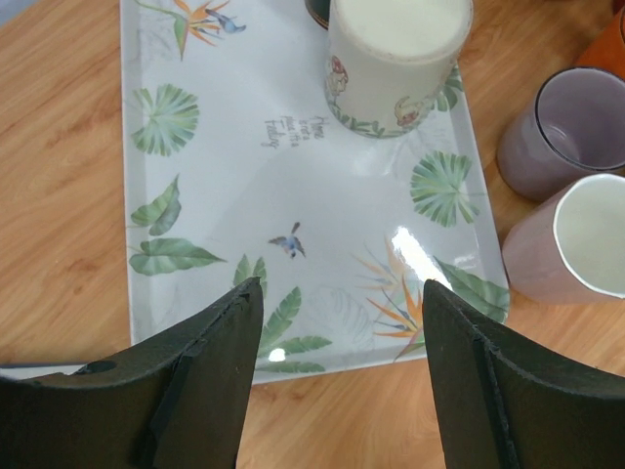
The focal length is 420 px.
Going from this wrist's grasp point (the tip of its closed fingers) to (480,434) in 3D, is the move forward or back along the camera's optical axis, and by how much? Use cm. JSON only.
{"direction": "back", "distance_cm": 6.4}

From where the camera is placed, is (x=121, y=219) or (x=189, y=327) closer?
(x=189, y=327)

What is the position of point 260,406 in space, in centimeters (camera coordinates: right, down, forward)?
(-4.1, 13.8, 34.0)

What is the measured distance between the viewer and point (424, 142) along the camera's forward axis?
0.39 meters

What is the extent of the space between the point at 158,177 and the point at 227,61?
0.424 feet

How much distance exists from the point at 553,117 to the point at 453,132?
0.289 feet

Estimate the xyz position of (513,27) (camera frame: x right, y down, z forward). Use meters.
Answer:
(0.209, -0.215, 0.423)

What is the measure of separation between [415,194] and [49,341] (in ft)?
1.08

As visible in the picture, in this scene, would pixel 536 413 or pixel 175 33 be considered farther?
pixel 175 33

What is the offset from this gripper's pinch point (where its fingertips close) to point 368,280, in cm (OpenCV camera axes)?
(3.8, 2.1, 20.9)

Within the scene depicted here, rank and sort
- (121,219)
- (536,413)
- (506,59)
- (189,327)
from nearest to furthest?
(536,413) < (189,327) < (121,219) < (506,59)

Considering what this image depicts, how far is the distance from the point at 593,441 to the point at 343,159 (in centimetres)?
34.5

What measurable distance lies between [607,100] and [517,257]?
0.15m

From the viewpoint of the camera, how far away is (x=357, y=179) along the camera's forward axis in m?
0.38

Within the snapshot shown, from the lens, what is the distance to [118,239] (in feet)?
1.23

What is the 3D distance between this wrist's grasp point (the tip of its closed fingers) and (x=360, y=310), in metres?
0.21

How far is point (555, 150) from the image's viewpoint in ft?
0.98

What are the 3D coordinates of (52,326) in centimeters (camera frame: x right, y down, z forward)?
(-21.1, 7.5, 35.8)

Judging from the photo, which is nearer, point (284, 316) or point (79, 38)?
point (284, 316)

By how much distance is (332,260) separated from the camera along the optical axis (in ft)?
1.19

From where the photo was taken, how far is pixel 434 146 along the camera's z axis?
15.19 inches

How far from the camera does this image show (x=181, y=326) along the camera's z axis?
0.10 metres

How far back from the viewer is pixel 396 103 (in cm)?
32.6

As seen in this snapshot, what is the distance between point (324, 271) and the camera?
0.36 m

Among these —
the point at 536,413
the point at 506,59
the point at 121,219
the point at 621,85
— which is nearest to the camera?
the point at 536,413

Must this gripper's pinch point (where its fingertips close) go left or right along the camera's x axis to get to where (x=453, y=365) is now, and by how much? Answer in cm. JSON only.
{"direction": "right", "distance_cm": 2.6}

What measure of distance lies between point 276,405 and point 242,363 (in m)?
0.24
